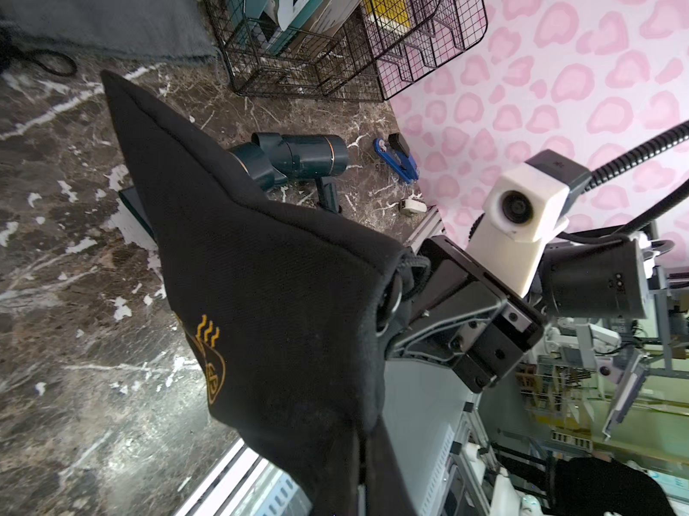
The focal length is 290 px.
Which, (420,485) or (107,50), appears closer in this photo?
(107,50)

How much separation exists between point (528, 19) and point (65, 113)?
0.790 metres

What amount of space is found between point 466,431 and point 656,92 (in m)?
0.860

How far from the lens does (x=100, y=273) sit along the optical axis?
309 millimetres

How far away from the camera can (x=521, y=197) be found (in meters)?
0.154

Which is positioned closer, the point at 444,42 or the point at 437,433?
the point at 444,42

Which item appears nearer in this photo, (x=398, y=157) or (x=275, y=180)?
(x=275, y=180)

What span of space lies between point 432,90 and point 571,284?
0.667 metres

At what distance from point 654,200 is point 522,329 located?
2.294 ft

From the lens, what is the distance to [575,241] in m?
0.234

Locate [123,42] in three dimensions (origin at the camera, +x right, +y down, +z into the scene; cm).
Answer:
(-24.3, -22.4, 33.3)

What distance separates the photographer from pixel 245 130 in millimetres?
439

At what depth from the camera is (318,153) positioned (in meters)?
0.449

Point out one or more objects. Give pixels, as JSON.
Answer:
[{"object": "black pouch", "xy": [269, 312]}]

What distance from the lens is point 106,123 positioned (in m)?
0.325

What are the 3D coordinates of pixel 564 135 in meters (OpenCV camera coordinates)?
(0.502, -0.261, 0.627)

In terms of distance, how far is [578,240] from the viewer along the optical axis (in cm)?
23.1

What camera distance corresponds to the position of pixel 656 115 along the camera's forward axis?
535 millimetres
